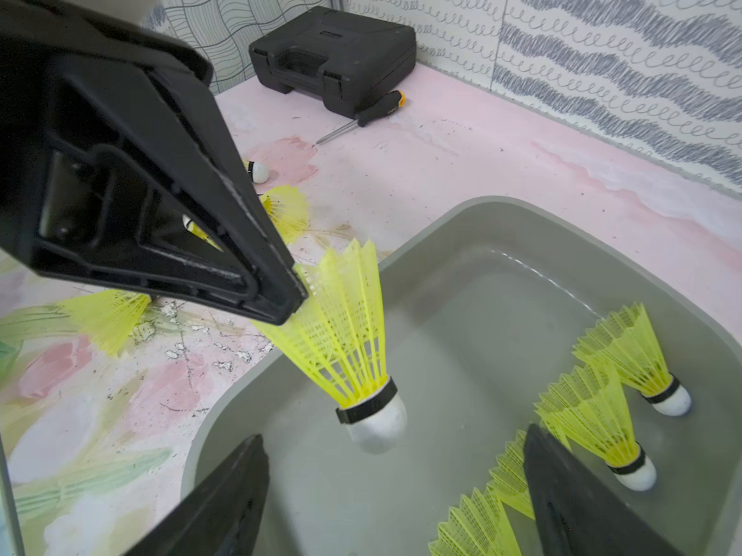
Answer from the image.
1. Left or right: where is the shuttlecock at (x=621, y=340) relative to the jaws?
Relative to the gripper, the shuttlecock at (x=621, y=340) is on the right.
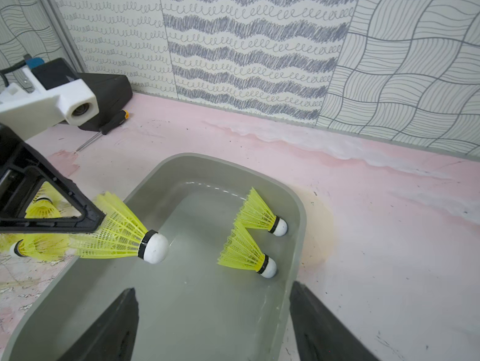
2. Left or right: where is the neon-yellow shuttlecock at (x=242, y=255) relative to the jaws?
Relative to the gripper, the neon-yellow shuttlecock at (x=242, y=255) is on the right.
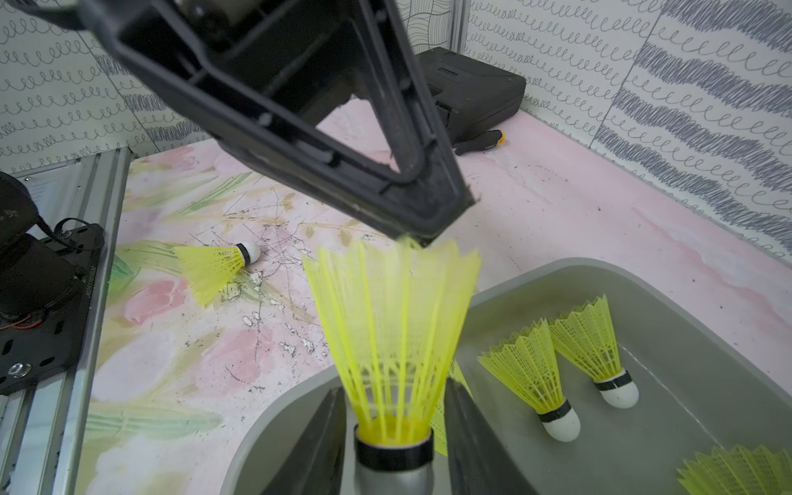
3. Left or right: where is the shallow grey plastic storage box at (x=710, y=401) relative to the jaws?
Relative to the gripper, the shallow grey plastic storage box at (x=710, y=401) is on the right.
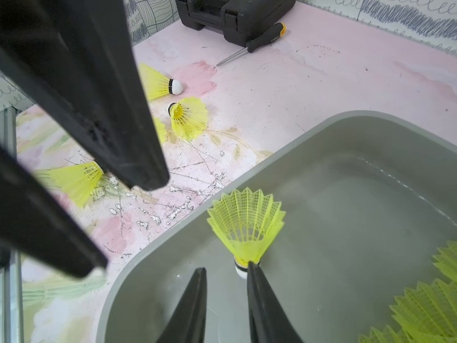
4. Left or right: where is the neon-yellow shuttlecock at (x=442, y=312) relative to the jaws?
Relative to the gripper, the neon-yellow shuttlecock at (x=442, y=312) is on the right.
